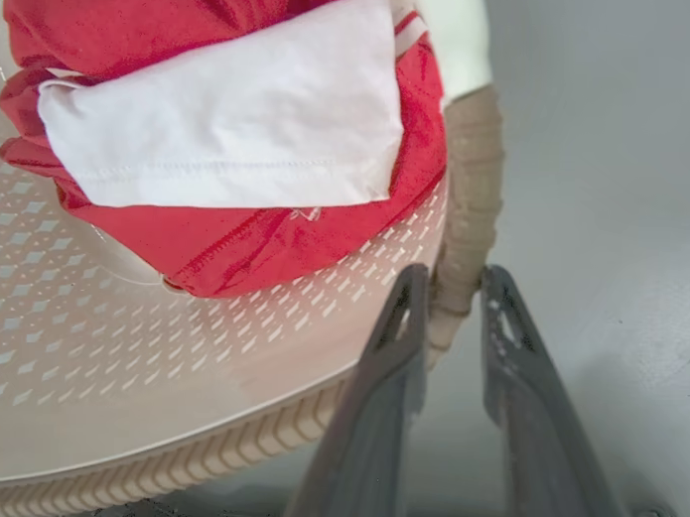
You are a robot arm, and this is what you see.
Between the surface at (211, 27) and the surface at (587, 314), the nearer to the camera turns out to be the surface at (211, 27).
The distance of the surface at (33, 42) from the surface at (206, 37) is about 8 cm.
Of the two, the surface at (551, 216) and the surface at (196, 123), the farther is the surface at (551, 216).
